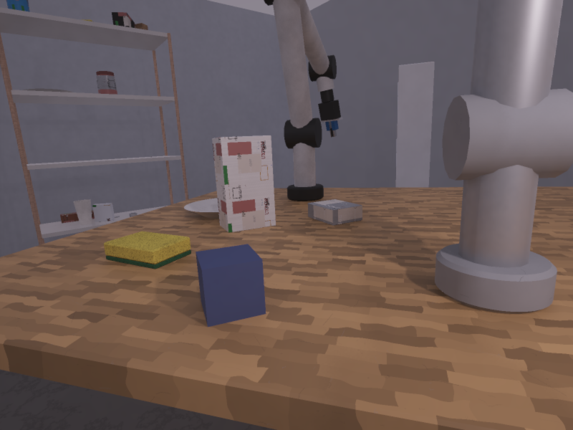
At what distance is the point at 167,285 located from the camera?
368mm

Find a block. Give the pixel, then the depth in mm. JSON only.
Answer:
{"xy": [230, 284], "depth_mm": 280}

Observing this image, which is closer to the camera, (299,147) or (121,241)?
(121,241)

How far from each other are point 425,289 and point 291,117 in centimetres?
60.4

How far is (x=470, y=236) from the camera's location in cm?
30.1

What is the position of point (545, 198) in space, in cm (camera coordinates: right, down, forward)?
(58.4, -3.6, 74.4)

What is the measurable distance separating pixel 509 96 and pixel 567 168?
0.250ft

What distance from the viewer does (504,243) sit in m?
0.283

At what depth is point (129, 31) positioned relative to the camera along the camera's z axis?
1492 millimetres

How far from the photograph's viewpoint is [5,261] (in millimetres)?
480

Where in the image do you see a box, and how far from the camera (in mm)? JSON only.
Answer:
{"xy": [335, 211], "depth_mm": 592}

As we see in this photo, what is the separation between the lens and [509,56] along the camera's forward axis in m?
0.253

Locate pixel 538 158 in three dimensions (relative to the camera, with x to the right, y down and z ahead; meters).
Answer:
(0.199, -0.045, 0.261)

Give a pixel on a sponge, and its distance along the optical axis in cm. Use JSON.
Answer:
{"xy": [147, 249], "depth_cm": 42.1}

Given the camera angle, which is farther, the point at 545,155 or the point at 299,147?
the point at 299,147

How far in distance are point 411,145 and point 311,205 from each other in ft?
4.325

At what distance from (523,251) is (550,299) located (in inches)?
1.78

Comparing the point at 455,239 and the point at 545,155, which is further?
the point at 455,239

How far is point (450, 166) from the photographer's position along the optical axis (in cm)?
31.0

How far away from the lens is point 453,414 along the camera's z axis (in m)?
0.181
